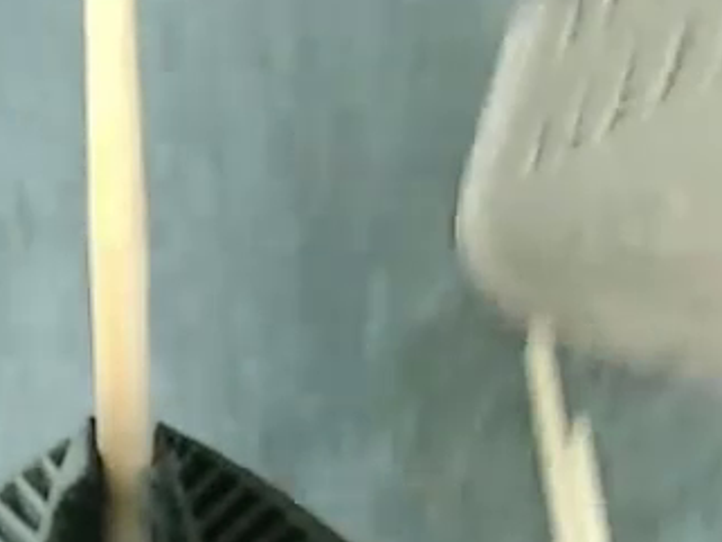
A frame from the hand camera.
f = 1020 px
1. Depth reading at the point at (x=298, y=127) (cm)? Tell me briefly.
Looks like 24.5 centimeters.
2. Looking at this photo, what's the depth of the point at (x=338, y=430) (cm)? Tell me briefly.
It's about 23.6 centimeters away.
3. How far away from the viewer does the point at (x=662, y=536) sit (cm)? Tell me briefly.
I'd estimate 22.8 centimeters.
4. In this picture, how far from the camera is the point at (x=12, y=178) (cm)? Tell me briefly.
Maybe 23.3 centimeters.
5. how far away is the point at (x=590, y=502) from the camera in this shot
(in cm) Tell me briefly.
About 22.7 centimeters.
